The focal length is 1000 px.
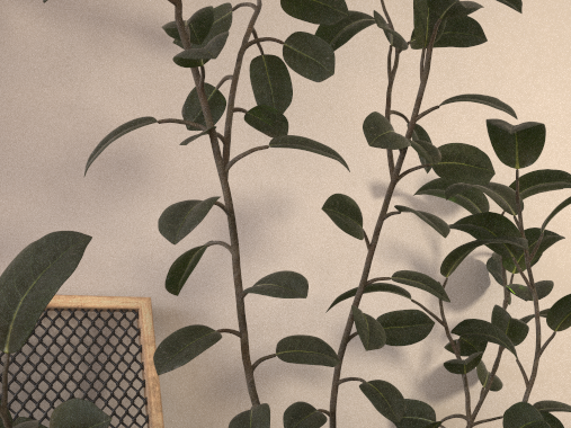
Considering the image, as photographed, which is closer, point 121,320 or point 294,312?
point 121,320

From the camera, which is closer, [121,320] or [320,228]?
[121,320]

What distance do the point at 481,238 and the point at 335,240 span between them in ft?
1.71

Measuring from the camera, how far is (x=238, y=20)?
2690 mm

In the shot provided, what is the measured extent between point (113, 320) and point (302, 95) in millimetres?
816

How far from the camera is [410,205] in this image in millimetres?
2850

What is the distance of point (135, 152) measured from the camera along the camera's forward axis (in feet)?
8.13

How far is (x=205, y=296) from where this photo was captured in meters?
2.49

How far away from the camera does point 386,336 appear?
7.16ft

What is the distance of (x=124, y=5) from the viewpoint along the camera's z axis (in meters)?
2.54

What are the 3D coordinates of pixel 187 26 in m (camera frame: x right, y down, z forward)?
(-0.17, -0.33, 1.84)

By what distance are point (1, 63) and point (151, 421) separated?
0.88 meters

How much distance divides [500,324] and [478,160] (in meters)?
0.60

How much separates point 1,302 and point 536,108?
202 cm

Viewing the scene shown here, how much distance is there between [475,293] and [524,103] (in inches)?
26.2

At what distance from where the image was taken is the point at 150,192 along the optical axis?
2.48m

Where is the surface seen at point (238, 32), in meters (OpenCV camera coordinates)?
(-0.12, -0.48, 2.68)

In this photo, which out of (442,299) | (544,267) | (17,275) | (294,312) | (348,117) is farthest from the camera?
(544,267)

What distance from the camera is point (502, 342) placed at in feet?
7.61

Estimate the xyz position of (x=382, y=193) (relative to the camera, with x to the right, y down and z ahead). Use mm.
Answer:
(274, -59, 2810)

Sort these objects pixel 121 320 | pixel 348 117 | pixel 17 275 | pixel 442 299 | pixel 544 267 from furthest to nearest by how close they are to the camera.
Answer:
1. pixel 544 267
2. pixel 348 117
3. pixel 121 320
4. pixel 442 299
5. pixel 17 275

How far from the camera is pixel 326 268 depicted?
2674mm

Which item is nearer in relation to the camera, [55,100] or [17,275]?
[17,275]
